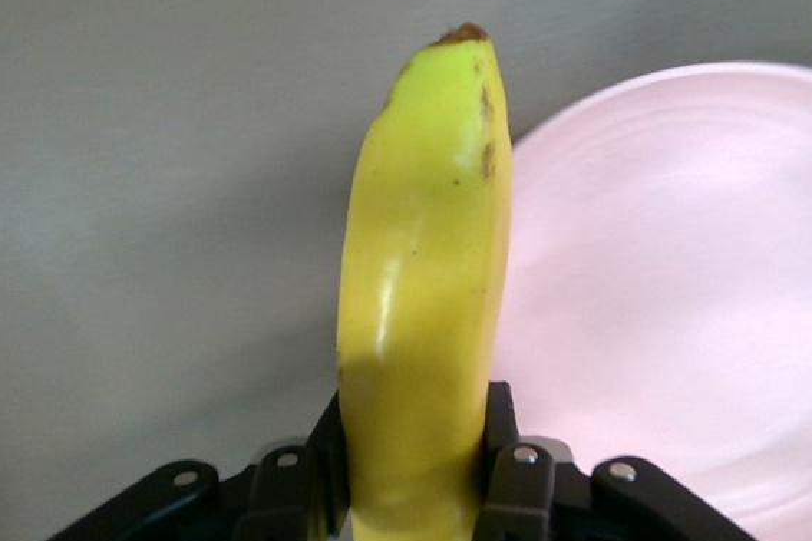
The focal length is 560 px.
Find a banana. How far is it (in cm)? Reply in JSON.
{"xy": [429, 210], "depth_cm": 11.0}
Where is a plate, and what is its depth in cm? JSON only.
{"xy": [709, 307], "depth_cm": 20.6}
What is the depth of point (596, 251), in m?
0.203
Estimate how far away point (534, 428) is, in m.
0.217
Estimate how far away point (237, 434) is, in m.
0.238
